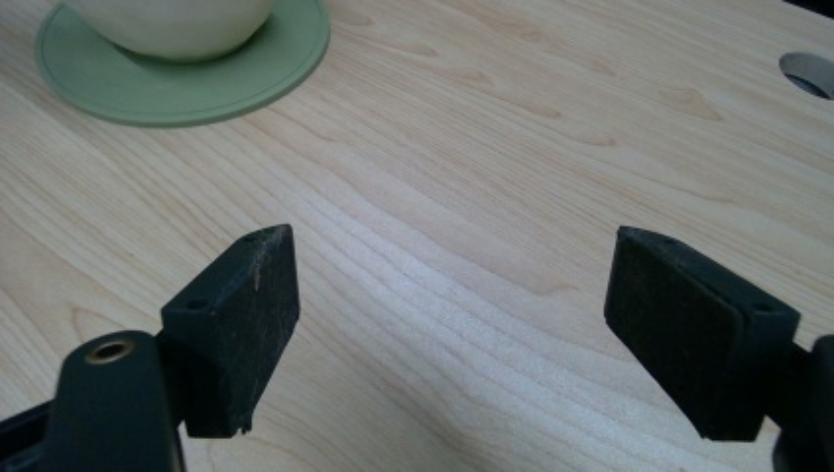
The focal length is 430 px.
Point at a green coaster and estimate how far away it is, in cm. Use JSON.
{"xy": [140, 91], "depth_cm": 21.9}
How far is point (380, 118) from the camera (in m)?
0.227
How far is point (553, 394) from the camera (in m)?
0.160
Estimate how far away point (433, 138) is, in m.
0.223
